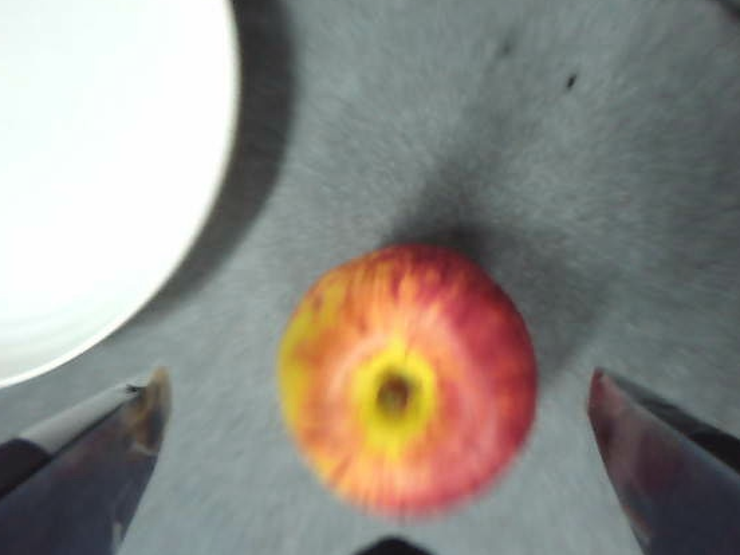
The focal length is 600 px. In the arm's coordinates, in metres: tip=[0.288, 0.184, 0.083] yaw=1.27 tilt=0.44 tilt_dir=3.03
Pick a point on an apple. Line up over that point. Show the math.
Apple: at (406, 377)
Spot straight below the gripper: (387, 377)
Error right in the image ≈ 0.005 m
Error up in the image ≈ 0.000 m
Image right, in the arm's axes = (cos(yaw), sin(yaw)) = (cos(1.27), sin(1.27)) = (0.296, 0.955)
Image up, in the arm's axes = (-sin(yaw), cos(yaw)) = (-0.955, 0.296)
Move = error right × image right + error up × image up = 0.005 × (0.296, 0.955) + 0.000 × (-0.955, 0.296) = (0.001, 0.005) m
Target = tip + move = (0.288, 0.184) + (0.001, 0.005) = (0.289, 0.189) m
Distance to move = √(0.001² + 0.005²) = 0.005 m
Lined up to begin with (within 0.02 m)? 0.005 < 0.02, so yes
